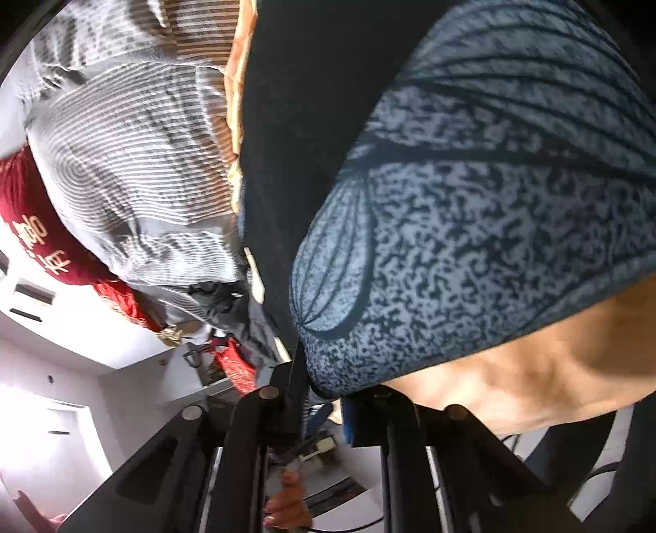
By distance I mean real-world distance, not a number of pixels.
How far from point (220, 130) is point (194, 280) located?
50.5cm

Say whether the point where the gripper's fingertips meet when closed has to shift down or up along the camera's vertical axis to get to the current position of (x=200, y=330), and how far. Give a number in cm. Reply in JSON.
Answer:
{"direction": "down", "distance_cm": 23.7}

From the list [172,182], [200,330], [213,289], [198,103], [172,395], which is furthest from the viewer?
[172,395]

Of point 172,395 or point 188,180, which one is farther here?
point 172,395

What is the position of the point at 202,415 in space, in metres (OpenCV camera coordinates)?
(-0.042, 0.046, 0.067)

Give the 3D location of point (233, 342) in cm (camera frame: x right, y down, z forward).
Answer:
(-52.7, 36.3, 130.7)

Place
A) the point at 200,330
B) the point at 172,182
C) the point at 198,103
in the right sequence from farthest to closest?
the point at 200,330, the point at 172,182, the point at 198,103

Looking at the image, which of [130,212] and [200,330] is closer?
[130,212]

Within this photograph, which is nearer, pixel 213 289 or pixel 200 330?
pixel 213 289

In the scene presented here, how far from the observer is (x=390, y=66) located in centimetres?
6.5

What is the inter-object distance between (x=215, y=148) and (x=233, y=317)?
0.577m

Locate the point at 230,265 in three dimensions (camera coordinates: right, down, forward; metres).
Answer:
(-0.269, -0.034, 0.660)

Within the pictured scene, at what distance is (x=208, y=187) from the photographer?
432 millimetres

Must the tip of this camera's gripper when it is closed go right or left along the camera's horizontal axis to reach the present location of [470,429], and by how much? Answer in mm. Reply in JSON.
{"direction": "right", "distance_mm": 44}

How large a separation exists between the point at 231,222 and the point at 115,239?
331 millimetres

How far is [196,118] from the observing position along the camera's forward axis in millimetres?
294

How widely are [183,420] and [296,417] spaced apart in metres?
0.039

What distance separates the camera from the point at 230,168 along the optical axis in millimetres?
408

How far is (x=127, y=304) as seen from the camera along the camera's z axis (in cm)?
80.8

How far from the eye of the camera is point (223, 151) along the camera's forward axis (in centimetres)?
37.0

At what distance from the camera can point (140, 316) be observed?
2.880 feet

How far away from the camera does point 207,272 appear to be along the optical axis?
2.184 ft

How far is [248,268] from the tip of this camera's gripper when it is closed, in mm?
614

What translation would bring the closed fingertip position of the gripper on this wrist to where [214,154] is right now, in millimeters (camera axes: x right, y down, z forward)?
(-199, -250, 239)

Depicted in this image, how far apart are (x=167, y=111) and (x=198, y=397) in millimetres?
3283

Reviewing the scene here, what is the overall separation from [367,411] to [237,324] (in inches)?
30.91

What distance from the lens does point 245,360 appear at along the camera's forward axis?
4.177 feet
